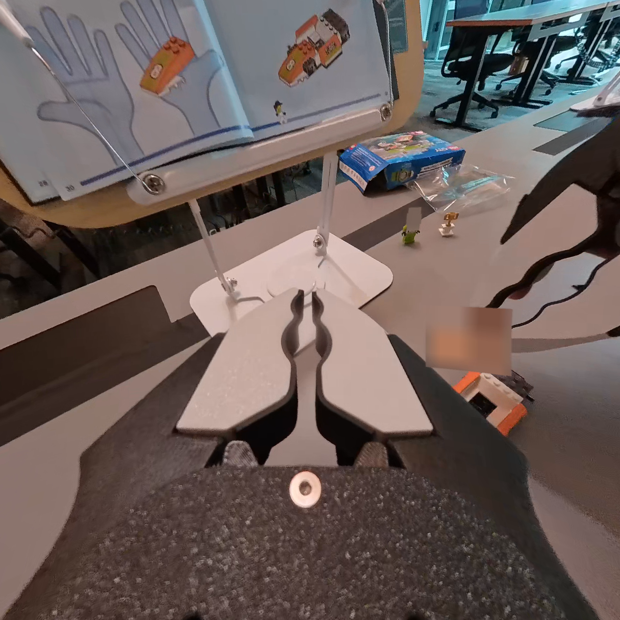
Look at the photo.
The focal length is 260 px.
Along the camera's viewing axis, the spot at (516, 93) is 296.8 cm out.
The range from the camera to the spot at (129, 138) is 14.9 cm.
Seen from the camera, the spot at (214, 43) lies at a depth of 15.4 cm.
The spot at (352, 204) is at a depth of 46.4 cm.
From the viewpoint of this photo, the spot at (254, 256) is 38.4 cm away.
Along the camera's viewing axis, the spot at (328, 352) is 8.7 cm out.
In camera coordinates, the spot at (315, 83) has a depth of 19.7 cm.
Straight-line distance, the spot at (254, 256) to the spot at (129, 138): 23.7 cm.
